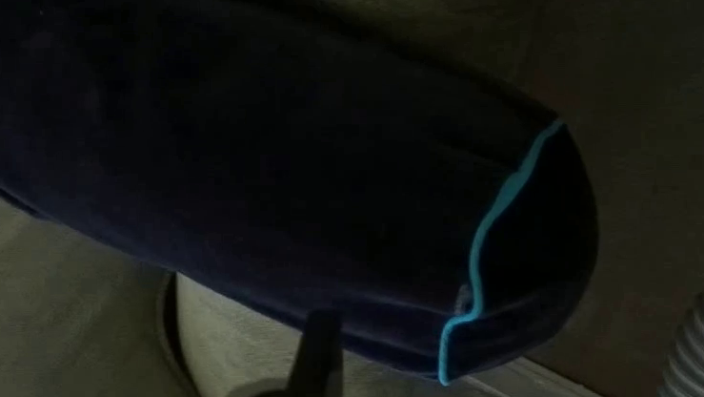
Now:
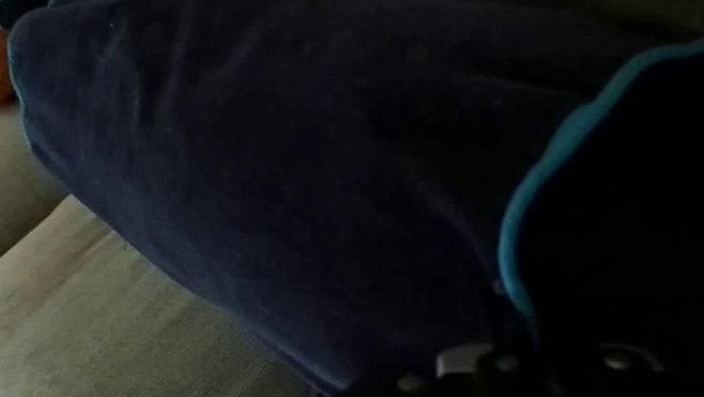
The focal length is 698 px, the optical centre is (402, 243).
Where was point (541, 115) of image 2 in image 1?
[466, 183]
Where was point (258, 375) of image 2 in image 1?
[107, 299]
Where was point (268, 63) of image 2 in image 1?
[245, 100]
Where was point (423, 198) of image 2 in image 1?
[391, 224]
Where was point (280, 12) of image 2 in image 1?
[243, 52]
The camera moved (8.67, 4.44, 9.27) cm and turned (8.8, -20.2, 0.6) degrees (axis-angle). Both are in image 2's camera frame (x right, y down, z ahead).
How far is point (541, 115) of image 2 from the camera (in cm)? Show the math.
In image 1: (466, 183)
Lens distortion: small
Without the rotation = (466, 183) rotated by (-8.8, 20.2, -0.6) degrees = (734, 289)
Shift in x = 734 − 541 = 193 px
Pixels from centre = 734 − 402 = 332 px
Depth = (focal length × move right − pixels from centre × move ahead) / shift = (698 × 8.67 − 332 × 9.27) / 193 = (6051.66 − 3077.64) / 193 = 2974.02 / 193 = 15.4 cm
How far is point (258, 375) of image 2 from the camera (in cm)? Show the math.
In image 1: (107, 299)
Lens distortion: small
Without the rotation = (107, 299) rotated by (-8.8, 20.2, -0.6) degrees = (367, 403)
Shift in x = 367 − 258 = 109 px
Pixels from centre = 367 − 402 = -35 px
Depth = (focal length × move right − pixels from centre × move ahead) / shift = (698 × 8.67 − (-35) × 9.27) / 109 = (6051.66 − (-324.45)) / 109 = 6376.11 / 109 = 58.5 cm
